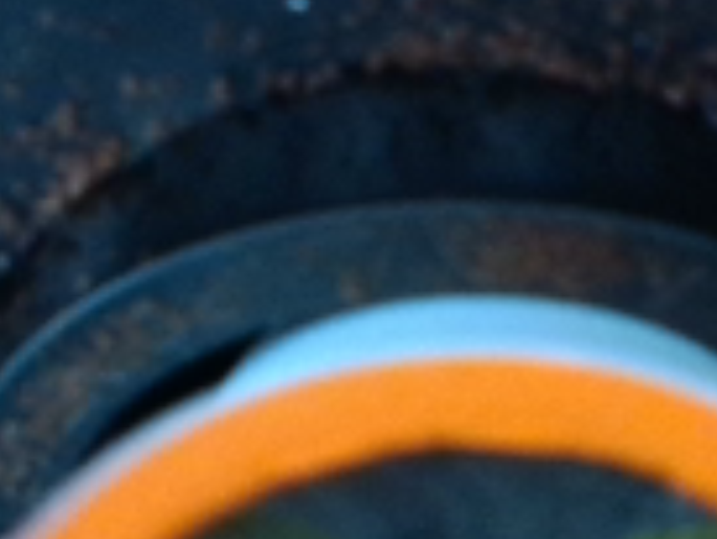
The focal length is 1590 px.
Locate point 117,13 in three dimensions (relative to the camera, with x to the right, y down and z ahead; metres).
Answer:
(-0.011, -0.012, 0.074)

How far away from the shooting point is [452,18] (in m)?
0.073

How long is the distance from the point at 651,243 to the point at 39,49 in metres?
0.030

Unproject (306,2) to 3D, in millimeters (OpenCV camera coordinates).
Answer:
(-2, -12, 73)

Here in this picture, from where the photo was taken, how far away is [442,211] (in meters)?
0.072

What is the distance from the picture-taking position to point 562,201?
72 mm

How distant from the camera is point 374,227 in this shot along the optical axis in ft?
0.238

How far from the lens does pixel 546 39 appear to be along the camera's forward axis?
0.241 feet

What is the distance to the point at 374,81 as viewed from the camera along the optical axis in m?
0.075

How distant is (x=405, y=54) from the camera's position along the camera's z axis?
2.94 inches

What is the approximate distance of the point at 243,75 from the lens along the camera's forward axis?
0.250ft

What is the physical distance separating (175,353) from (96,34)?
1.6 cm

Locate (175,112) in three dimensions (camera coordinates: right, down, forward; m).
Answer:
(-0.009, -0.008, 0.078)

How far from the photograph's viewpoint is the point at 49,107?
0.079 metres
